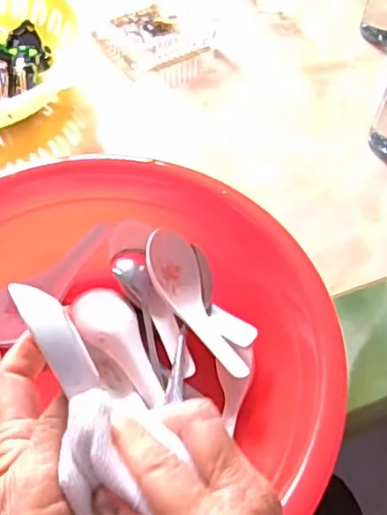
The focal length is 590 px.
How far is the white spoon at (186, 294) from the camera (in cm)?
43.2
